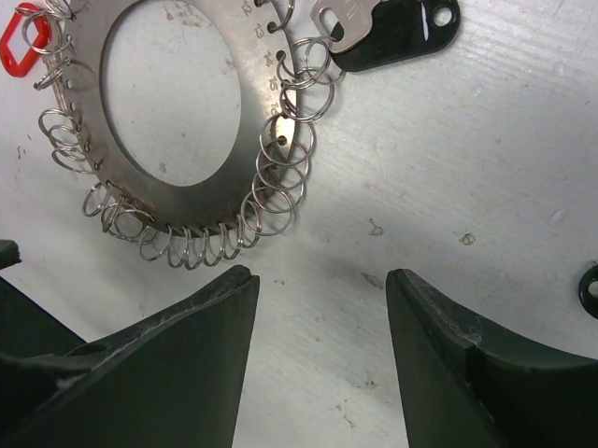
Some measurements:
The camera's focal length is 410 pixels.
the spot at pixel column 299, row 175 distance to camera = 17.9 cm
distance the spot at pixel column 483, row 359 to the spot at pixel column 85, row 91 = 23.4 cm
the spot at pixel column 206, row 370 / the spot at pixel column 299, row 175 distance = 10.4 cm
